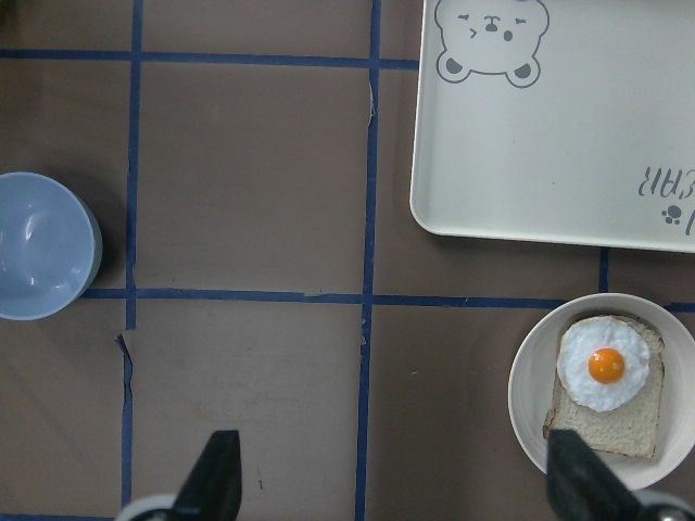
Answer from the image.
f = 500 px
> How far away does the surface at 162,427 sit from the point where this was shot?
514 mm
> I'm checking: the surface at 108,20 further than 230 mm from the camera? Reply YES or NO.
YES
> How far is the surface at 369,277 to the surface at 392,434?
163 mm
